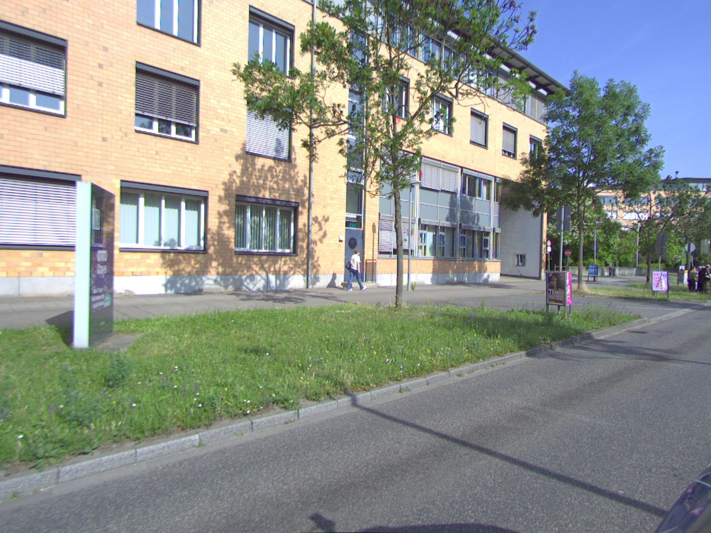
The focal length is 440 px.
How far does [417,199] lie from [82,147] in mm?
14968

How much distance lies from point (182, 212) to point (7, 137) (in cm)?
491

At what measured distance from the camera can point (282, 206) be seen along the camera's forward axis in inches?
685

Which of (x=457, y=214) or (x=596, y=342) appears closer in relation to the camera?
(x=596, y=342)

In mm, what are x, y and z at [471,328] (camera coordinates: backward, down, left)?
(-8524, 1152, -2230)

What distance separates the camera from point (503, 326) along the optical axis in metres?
9.02

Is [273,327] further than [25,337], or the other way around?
[273,327]

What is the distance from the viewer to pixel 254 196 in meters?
16.2

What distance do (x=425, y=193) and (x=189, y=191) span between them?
12593mm

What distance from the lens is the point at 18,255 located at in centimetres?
1150

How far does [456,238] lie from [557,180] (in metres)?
7.20

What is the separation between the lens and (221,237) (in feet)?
50.3

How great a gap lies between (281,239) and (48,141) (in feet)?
27.5

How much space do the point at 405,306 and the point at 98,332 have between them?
7.35 m

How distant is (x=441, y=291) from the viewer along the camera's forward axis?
18.3m

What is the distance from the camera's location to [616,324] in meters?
10.7

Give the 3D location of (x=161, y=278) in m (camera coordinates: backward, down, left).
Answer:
(-14.00, 0.38, 6.15)

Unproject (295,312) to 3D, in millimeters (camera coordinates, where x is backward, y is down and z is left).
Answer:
(-10122, 1008, 1377)

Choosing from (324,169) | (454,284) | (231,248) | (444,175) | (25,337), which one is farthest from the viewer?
(444,175)

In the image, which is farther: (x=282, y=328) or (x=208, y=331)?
(x=282, y=328)

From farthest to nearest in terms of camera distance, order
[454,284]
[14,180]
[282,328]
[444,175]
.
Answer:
1. [444,175]
2. [454,284]
3. [14,180]
4. [282,328]

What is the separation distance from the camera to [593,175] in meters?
18.7

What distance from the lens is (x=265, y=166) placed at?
54.0 ft
